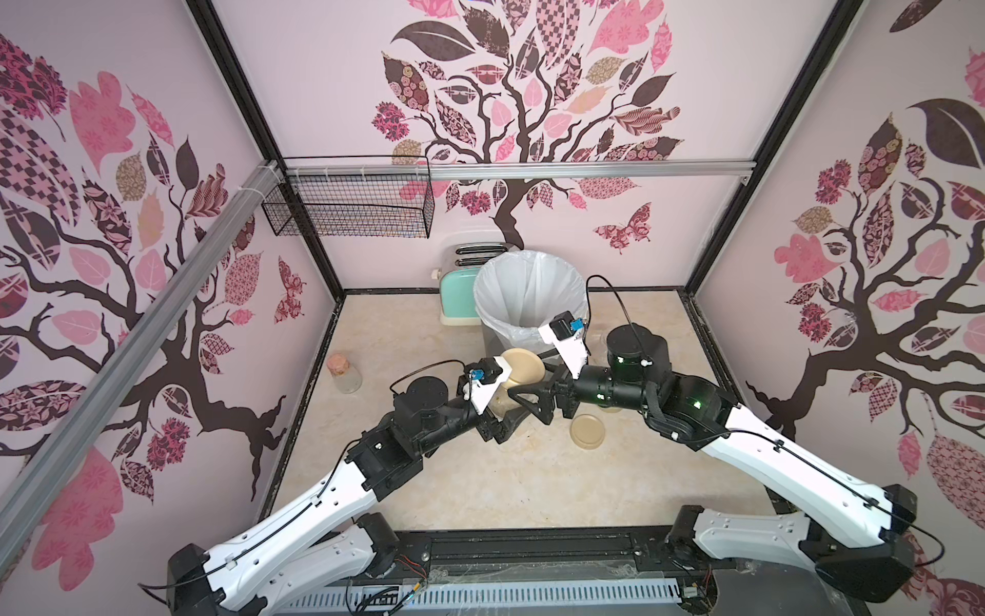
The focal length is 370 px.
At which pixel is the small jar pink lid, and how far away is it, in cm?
(346, 375), 93.8 cm
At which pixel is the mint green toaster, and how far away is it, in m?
(457, 281), 1.025 m
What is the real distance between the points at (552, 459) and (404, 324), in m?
0.598
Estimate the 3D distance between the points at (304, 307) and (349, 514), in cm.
74.9
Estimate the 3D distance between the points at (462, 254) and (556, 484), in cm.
67.4
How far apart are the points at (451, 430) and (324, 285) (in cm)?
85.0
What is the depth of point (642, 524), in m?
0.791
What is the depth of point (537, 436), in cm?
92.1
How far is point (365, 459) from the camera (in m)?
0.505
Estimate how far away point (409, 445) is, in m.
0.524
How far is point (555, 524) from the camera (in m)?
0.795
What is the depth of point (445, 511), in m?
0.812
